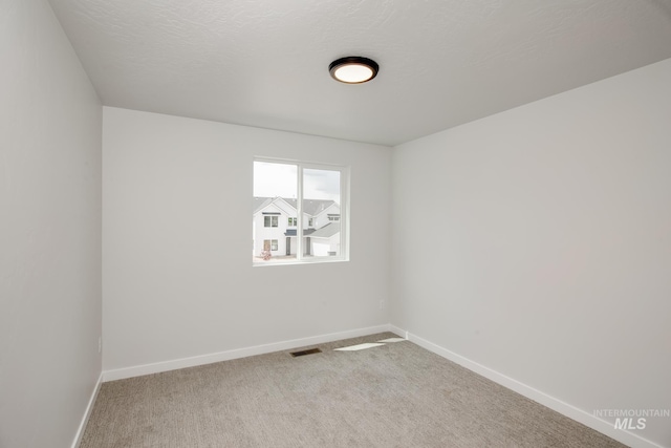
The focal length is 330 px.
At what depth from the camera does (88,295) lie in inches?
99.6

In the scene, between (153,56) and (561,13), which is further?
(153,56)

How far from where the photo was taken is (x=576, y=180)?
2568 mm

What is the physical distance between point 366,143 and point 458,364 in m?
2.85

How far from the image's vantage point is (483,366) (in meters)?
3.27

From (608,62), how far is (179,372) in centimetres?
428

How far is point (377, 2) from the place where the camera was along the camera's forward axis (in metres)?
1.59

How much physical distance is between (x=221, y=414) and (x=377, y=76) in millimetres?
2803

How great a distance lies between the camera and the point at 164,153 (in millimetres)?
3271

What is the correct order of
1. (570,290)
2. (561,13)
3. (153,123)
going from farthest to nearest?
(153,123)
(570,290)
(561,13)

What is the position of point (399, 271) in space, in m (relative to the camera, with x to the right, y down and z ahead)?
(0.86, 0.63, 4.43)

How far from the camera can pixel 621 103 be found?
232 centimetres

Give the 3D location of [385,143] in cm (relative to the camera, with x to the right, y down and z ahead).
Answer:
(66, -107, 439)

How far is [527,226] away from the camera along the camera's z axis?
2900 mm

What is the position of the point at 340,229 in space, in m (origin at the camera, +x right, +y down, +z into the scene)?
(0.06, 0.07, 4.41)

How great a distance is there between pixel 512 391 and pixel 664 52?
2735 mm

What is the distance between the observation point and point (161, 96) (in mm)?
2773

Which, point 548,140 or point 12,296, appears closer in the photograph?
point 12,296

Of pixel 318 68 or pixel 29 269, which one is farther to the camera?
pixel 318 68

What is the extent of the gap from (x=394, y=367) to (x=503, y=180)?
7.02 feet

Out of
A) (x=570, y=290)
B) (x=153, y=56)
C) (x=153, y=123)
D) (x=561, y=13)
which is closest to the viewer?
(x=561, y=13)

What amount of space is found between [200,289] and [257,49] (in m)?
2.43

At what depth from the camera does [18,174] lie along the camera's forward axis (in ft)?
4.33
